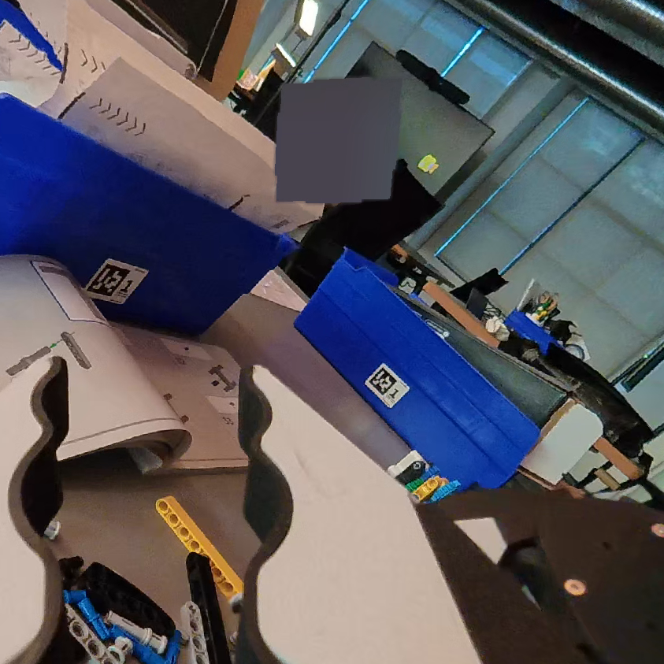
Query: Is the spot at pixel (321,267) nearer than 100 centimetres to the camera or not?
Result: Nope
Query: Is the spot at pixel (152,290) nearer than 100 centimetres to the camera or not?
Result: Yep
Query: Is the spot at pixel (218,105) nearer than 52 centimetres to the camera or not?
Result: Yep
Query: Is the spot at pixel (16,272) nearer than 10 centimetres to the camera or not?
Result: Nope
